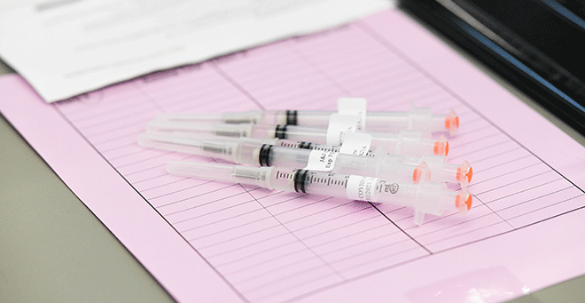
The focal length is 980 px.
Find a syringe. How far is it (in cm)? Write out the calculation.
Location: (314, 159)
Edge pixels: (138, 140), (471, 175)
Size in pixels = sqrt((471 - 138)**2 + (175 - 140)**2) = 335 px
True size ~ 13.3 cm
Depth = focal length * true size / size in pixels = 980 * 13.3 / 335 = 38.9 cm
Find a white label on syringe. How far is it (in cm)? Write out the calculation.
Location: (321, 160)
Edge pixels: (307, 163), (339, 154)
Size in pixels = sqrt((339 - 307)**2 + (163 - 154)**2) = 33 px
True size ~ 1.3 cm
Depth = focal length * true size / size in pixels = 980 * 1.3 / 33 = 38.6 cm
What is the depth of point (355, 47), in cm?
48.2
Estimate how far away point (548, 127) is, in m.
0.42
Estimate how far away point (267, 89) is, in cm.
45.2
